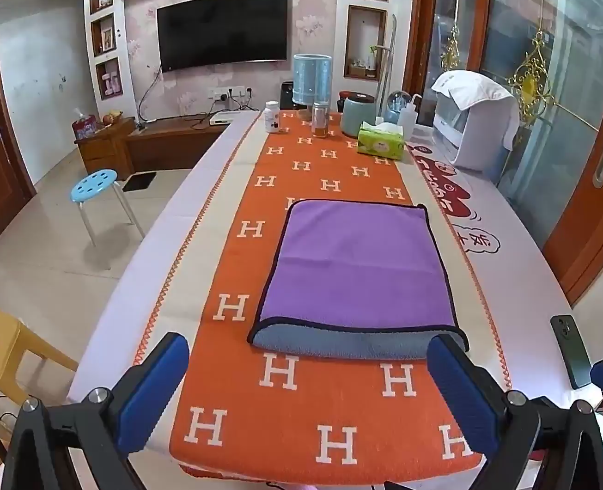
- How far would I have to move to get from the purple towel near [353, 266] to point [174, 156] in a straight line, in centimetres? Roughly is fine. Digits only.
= 220
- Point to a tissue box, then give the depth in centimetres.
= [383, 141], 74 cm
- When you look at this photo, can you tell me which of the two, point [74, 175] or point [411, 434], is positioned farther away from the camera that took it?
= point [74, 175]
